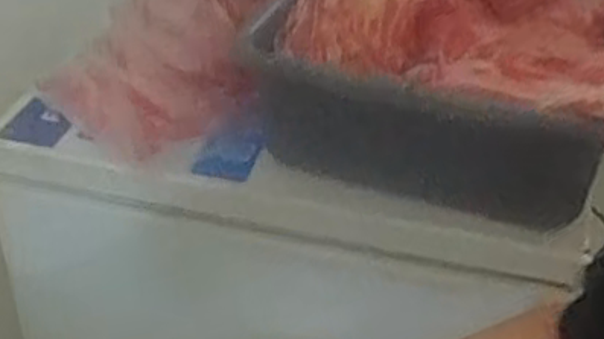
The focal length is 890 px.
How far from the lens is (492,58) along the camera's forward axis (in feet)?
2.73

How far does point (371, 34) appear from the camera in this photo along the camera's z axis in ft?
2.86

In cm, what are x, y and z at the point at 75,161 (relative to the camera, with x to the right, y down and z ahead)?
(-24.8, -0.8, 95.5)

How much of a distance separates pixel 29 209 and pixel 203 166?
0.21 meters

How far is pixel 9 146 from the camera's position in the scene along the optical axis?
962 millimetres

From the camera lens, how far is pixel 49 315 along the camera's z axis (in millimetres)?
1053

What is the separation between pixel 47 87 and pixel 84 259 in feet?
0.68

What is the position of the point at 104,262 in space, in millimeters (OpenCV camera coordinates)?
(-227, 107, 1012)

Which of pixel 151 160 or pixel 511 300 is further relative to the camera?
pixel 151 160

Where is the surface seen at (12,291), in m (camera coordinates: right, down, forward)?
(-0.347, 0.147, 1.050)

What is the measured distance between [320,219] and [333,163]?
0.06 m

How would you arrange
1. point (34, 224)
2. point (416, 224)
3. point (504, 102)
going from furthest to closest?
point (34, 224)
point (416, 224)
point (504, 102)

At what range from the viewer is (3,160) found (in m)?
0.96

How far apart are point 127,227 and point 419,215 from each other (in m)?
0.32

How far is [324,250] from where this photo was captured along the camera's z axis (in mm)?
892

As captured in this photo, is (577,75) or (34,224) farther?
(34,224)

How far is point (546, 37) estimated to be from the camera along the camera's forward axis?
85.2 centimetres

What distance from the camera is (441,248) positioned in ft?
2.84

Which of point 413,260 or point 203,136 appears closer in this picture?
point 413,260

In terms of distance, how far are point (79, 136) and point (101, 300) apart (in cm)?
20.8

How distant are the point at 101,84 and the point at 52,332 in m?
0.31

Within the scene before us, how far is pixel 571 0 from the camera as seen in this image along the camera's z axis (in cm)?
86.5

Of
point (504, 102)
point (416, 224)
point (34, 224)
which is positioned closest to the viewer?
point (504, 102)
